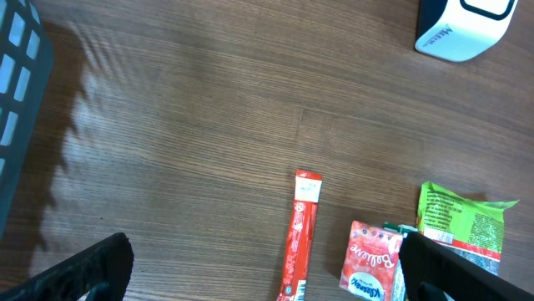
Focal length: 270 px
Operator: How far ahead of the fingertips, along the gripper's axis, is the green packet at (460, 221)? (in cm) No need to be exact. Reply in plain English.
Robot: The forward distance from the fingertips along the gripper's pointing direction to the green packet at (460, 221) is 18 centimeters.
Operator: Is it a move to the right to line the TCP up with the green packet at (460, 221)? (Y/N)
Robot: Y.
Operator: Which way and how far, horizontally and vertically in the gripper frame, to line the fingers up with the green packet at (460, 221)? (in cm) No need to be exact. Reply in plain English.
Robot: To line the gripper up with the green packet at (460, 221) in its own frame, it should move 23 centimeters right and 14 centimeters down.
